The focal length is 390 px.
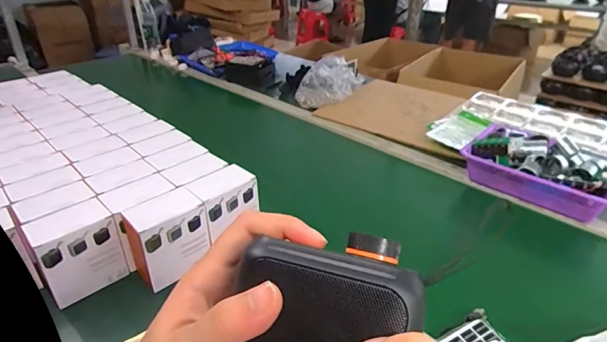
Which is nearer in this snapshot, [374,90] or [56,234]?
[56,234]

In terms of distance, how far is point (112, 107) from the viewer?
881mm

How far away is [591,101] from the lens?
203.7 cm

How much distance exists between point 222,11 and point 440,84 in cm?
125.2

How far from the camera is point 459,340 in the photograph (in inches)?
19.29

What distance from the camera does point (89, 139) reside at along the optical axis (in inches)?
29.22

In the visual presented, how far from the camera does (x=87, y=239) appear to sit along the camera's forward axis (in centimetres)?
52.2

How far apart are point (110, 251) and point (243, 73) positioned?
98.0 centimetres

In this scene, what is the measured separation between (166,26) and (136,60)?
26.6cm

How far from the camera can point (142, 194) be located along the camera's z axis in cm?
58.6

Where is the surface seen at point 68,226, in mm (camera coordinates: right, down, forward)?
(-310, 73, 513)

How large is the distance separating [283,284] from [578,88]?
2.52 meters

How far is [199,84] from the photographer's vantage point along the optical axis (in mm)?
1545

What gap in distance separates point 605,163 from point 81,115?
1.07 m

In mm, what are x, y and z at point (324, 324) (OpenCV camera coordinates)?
(9, 65, 164)

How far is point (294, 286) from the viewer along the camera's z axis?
0.17 m

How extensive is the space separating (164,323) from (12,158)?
67.2 cm

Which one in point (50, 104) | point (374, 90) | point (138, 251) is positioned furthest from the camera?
point (374, 90)

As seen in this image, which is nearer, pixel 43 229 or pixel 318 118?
pixel 43 229

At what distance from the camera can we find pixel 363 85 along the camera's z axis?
127.5 cm

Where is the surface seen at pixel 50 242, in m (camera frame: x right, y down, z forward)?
(-0.320, 0.091, 0.492)

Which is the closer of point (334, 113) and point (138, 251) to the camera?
point (138, 251)

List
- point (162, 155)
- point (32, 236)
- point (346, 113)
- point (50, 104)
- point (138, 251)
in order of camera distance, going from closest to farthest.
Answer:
point (32, 236) → point (138, 251) → point (162, 155) → point (50, 104) → point (346, 113)
